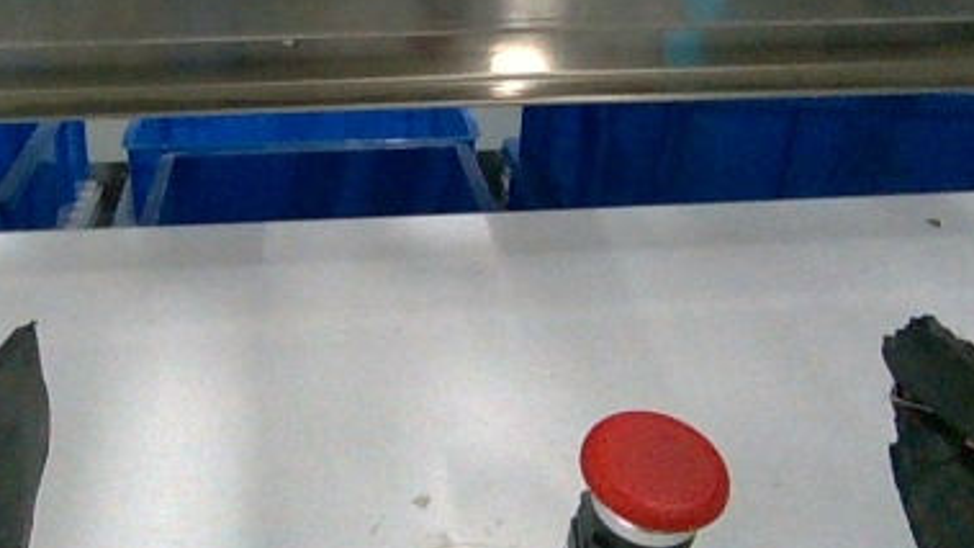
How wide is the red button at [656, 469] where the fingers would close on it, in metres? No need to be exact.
0.04 m
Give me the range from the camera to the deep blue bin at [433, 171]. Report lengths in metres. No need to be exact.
1.13 m
